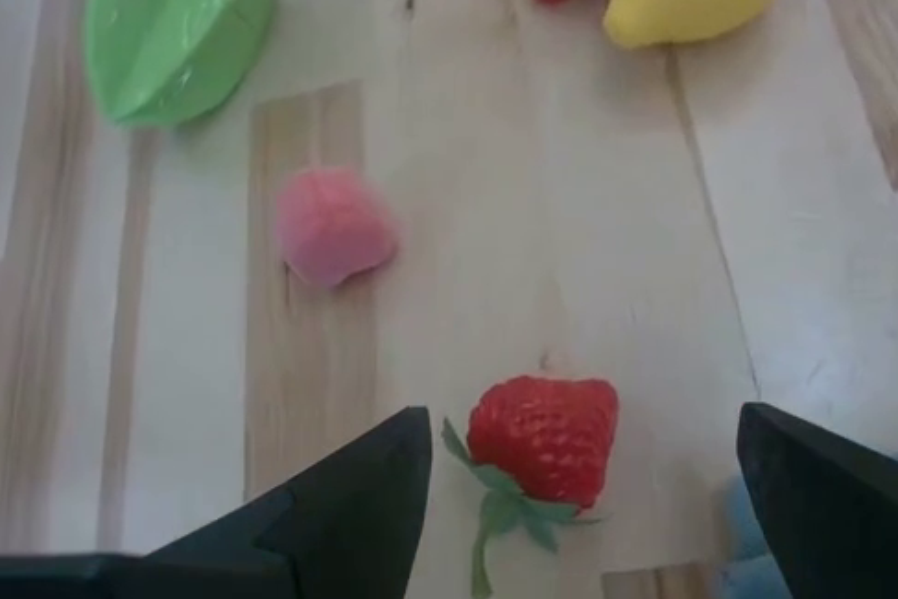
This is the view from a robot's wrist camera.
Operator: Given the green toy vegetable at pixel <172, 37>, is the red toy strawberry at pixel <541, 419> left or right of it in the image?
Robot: right
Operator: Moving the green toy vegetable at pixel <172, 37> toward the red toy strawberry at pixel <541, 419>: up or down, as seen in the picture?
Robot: down
